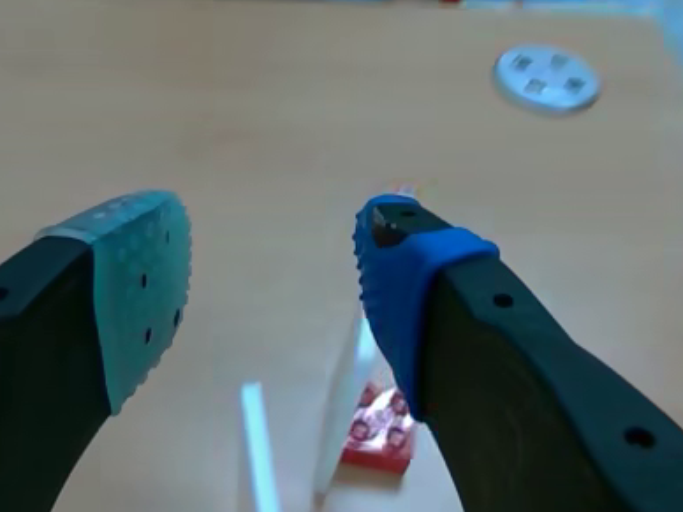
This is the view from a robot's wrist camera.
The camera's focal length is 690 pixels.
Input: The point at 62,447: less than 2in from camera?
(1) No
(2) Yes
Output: (1)
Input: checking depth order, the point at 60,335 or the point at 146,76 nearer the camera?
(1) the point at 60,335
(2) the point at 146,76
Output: (1)
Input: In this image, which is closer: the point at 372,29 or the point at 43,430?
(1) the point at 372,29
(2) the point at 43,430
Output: (2)
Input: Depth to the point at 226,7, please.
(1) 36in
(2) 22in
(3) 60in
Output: (2)
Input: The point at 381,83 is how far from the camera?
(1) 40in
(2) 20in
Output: (2)
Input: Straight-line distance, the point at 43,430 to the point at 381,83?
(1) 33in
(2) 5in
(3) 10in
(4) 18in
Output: (4)
